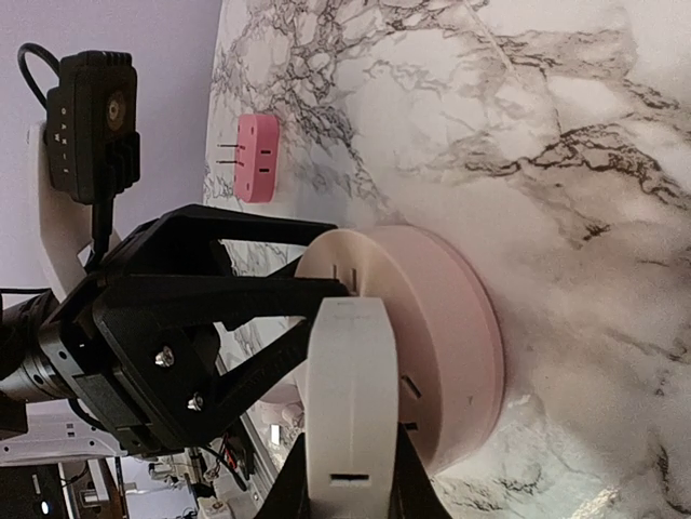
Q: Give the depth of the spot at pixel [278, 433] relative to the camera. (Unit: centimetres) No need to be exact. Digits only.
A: 29
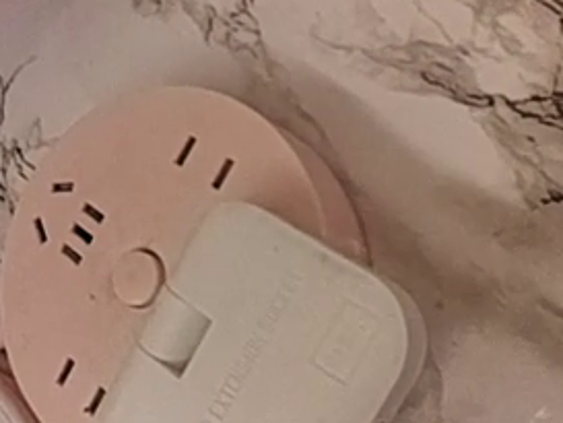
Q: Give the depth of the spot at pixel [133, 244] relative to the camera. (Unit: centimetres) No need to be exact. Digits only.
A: 18
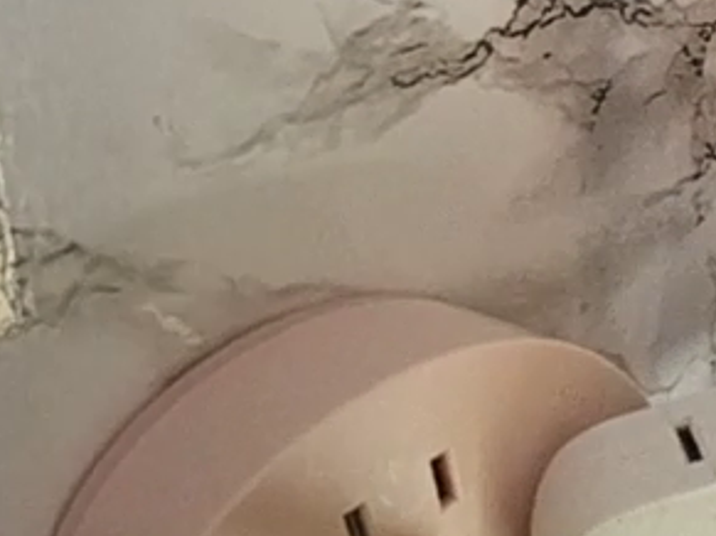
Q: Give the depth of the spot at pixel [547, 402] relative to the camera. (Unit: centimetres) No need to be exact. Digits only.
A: 11
